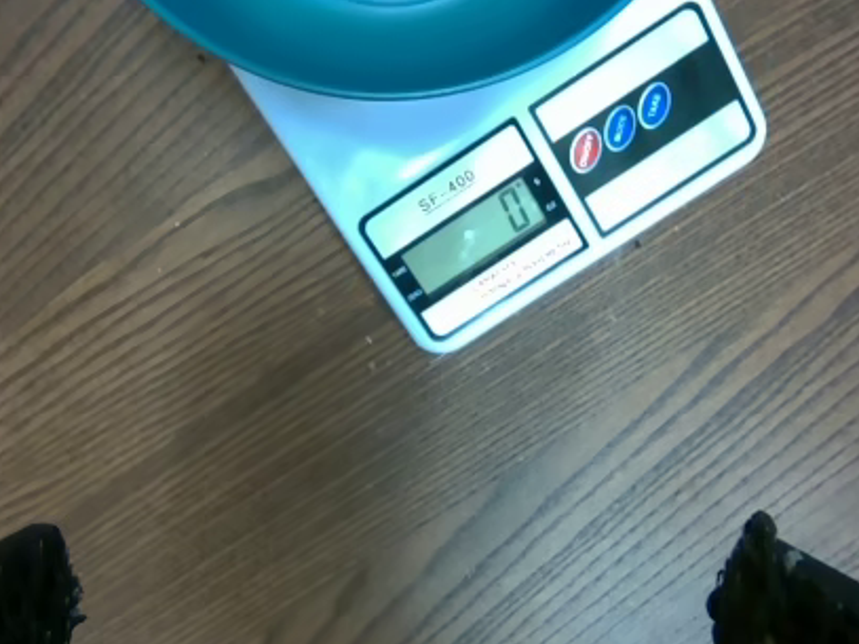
How far does the arm still need to advance before the fingertips are even with the blue bowl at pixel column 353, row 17 (inches)? Tell me briefly. Answer: Around 7.2 in forward.
Is the white scale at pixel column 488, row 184 higher or lower than the gripper's aim point in the wrist camera, and by what distance (inches)? Tell me briefly. Answer: Jog 0.3 in up.
Which way, and how far, should the hand shift sideways to be centered on the blue bowl (inches)? Tell me briefly. Answer: Approximately 0.7 in left.
Where's the display at pixel column 494, row 224 relative to the claw, left or right? Tell me briefly. Answer: My answer: right.
Could you tell me how far to the left or right the white scale is from the fingers (inches)? Tell me briefly. Answer: It comes to 1.1 in right.
in gripper-cam coordinates, is the blue bowl an up move or a down move? Tell me briefly. Answer: Camera frame says up.
